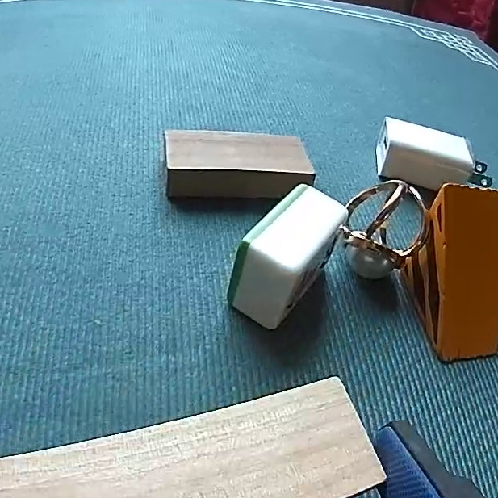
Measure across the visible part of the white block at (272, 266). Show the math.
Physical size ≈ 4.6 cm
Edges: (243, 313), (321, 192)
Size in pixels = √((321 − 243)² + (313 − 192)²) = 144 px
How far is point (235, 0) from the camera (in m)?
0.372
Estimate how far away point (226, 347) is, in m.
0.148
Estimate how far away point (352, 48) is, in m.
0.325
